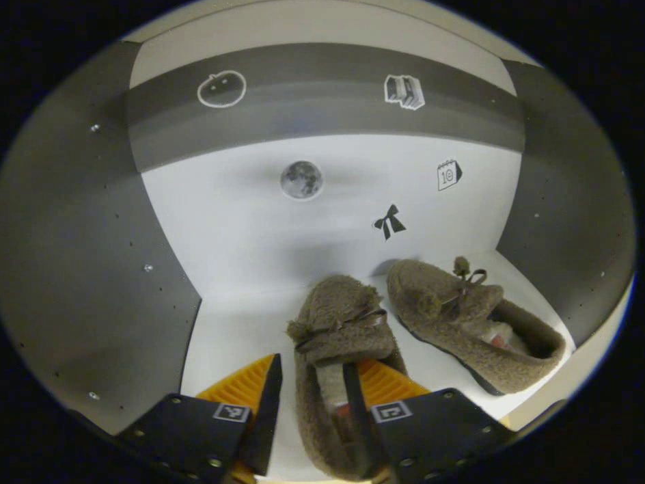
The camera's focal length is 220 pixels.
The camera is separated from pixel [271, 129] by 5.9 inches.
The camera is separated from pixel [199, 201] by 7.1 inches.
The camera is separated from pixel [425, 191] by 8.2 inches.
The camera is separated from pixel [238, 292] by 10.2 inches.
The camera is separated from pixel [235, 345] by 8.3 inches.
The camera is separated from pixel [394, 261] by 10.3 inches.
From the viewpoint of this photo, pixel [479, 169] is 7.7 inches away.
